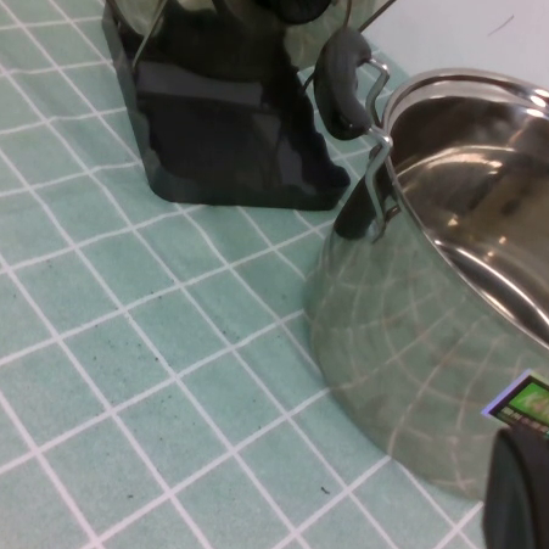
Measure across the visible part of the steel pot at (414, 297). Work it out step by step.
Actual size ≈ 23.7 cm
Edges: (474, 71), (474, 497)
Size in pixels = 497 − 71 = 426 px
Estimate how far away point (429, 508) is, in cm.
38.3
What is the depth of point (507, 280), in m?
0.495
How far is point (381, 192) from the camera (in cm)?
35.5
